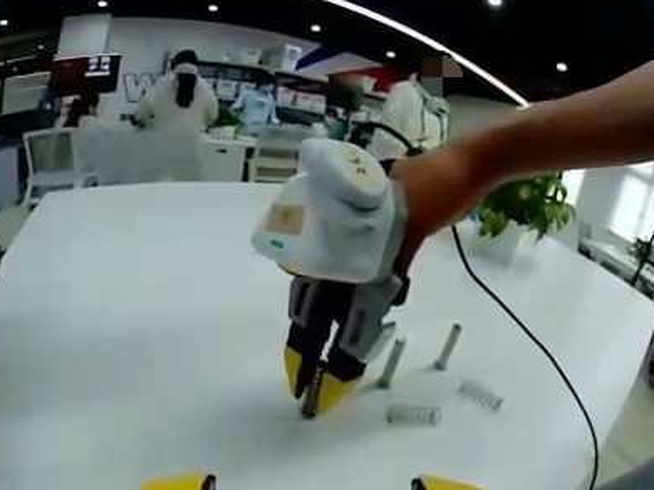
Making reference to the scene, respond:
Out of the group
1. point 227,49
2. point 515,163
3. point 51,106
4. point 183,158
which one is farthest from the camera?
point 227,49

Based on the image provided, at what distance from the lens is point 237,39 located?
16.451 feet

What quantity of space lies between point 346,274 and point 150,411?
0.678ft

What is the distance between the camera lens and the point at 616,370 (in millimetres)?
477

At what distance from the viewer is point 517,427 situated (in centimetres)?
30.9

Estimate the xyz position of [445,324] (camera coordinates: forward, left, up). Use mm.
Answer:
(501, -178, -114)

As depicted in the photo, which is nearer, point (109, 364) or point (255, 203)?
point (109, 364)

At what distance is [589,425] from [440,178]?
1.280ft

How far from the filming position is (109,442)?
20.6cm

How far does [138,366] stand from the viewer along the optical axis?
0.966 feet

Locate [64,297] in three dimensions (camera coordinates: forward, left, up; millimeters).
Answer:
(371, 344, -51)

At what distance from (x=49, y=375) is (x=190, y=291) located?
8.85 inches

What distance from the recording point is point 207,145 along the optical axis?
283.9cm

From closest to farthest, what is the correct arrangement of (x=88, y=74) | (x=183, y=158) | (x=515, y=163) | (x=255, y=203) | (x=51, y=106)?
1. (x=515, y=163)
2. (x=255, y=203)
3. (x=183, y=158)
4. (x=88, y=74)
5. (x=51, y=106)

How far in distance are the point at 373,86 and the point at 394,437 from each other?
625.1 cm

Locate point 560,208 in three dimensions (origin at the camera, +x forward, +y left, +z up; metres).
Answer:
(0.807, -0.623, 0.129)

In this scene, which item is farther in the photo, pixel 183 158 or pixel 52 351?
pixel 183 158

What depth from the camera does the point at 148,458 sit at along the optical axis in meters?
0.203

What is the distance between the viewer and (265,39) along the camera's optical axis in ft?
17.065

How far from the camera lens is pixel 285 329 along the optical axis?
1.339 ft

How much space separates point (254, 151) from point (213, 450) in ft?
10.038

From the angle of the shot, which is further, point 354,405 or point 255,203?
point 255,203

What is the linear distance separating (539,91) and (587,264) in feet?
15.919
